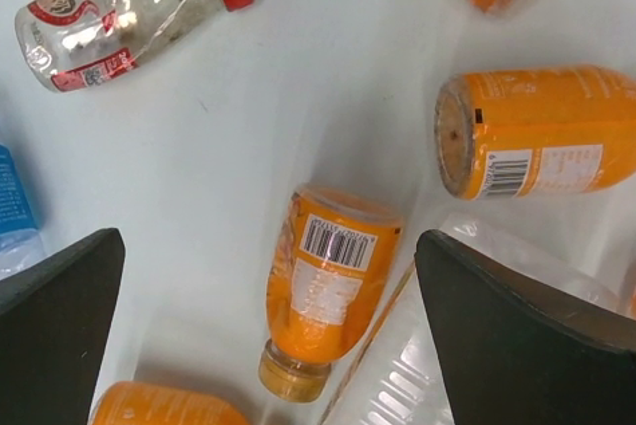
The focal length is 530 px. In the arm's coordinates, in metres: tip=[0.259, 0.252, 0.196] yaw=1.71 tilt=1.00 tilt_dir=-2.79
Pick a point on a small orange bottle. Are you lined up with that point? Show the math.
Small orange bottle: pixel (327, 278)
Where the gripper would land, going straight down: (345, 231)
Offset right in the image ~ -0.010 m
Offset up in the image ~ -0.024 m
Image right, in the arm's axes = (cos(yaw), sin(yaw)) = (cos(1.71), sin(1.71)) = (-0.139, 0.990)
Image up, in the arm's axes = (-sin(yaw), cos(yaw)) = (-0.990, -0.139)
Move = offset right * image right + offset up * image up = -0.010 * (-0.139, 0.990) + (-0.024) * (-0.990, -0.139) = (0.025, -0.007) m
Goal = tip + move = (0.259, 0.252) + (0.025, -0.007) = (0.284, 0.245) m
Distance to move = sqrt(0.025**2 + (-0.007)**2) = 0.026 m
Lined up (within 0.02 m)? 0.026 >= 0.02, so no
